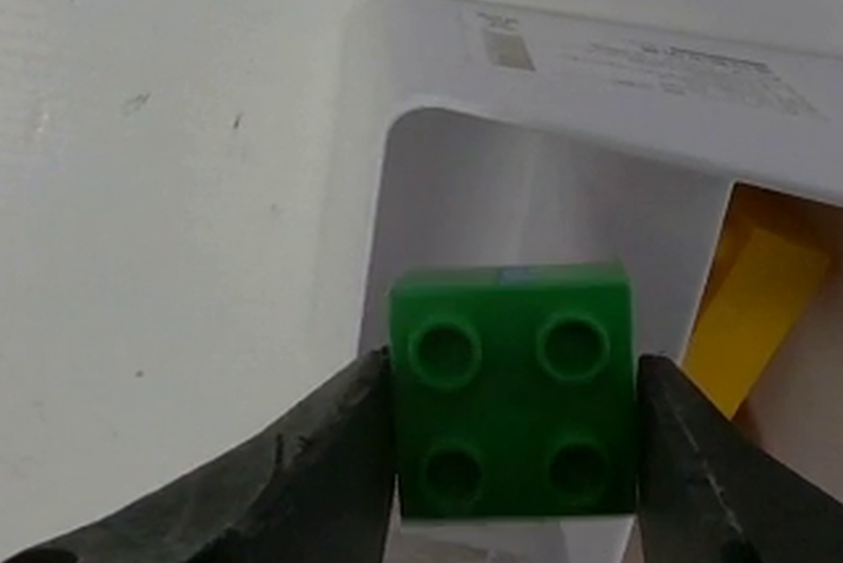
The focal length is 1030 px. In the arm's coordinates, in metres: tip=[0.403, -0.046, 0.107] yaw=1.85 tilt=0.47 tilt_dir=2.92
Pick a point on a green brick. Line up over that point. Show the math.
Green brick: at (514, 357)
Spot straight below the gripper: (513, 375)
Error right in the picture ≈ -0.003 m
Error up in the picture ≈ 0.012 m
Picture right, in the arm's axes = (cos(yaw), sin(yaw)) = (cos(1.85), sin(1.85)) = (-0.276, 0.961)
Picture up, in the arm's axes = (-sin(yaw), cos(yaw)) = (-0.961, -0.276)
Move = error right × picture right + error up × picture up = -0.003 × (-0.276, 0.961) + 0.012 × (-0.961, -0.276) = (-0.011, -0.006) m
New position = tip + move = (0.403, -0.046) + (-0.011, -0.006) = (0.392, -0.052) m
Length of the move = √((-0.011)² + (-0.006)²) = 0.013 m
Lined up before the move (within 0.02 m)? 0.013 < 0.02, so yes
